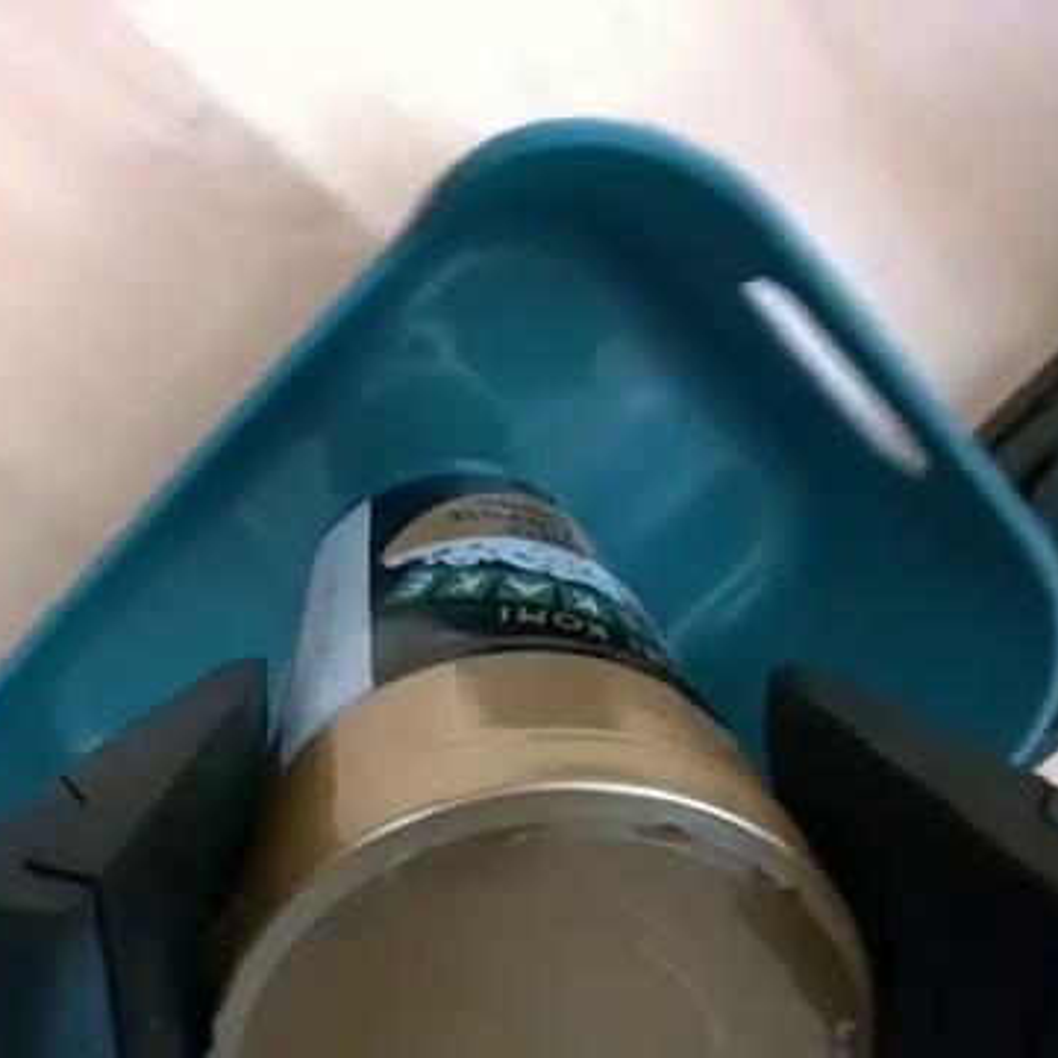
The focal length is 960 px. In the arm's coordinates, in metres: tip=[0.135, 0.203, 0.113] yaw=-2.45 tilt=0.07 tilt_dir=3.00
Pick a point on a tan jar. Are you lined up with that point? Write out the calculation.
Tan jar: at (504, 794)
Spot straight below the gripper: (532, 695)
Offset right in the image: about -0.008 m
Offset up in the image: about 0.016 m (measured parallel to the ground, though from here the point appears below the landing spot)
Image right, in the arm's axes = (cos(yaw), sin(yaw)) = (cos(-2.45), sin(-2.45)) = (-0.770, -0.638)
Image up, in the arm's axes = (-sin(yaw), cos(yaw)) = (0.638, -0.770)
Move = offset right * image right + offset up * image up = -0.008 * (-0.770, -0.638) + 0.016 * (0.638, -0.770) = (0.016, -0.007) m
Goal = tip + move = (0.135, 0.203) + (0.016, -0.007) = (0.151, 0.196) m
Length of the move = sqrt(0.016^2 + (-0.007)^2) = 0.017 m
Lined up (within 0.02 m)? 0.017 < 0.02, so yes
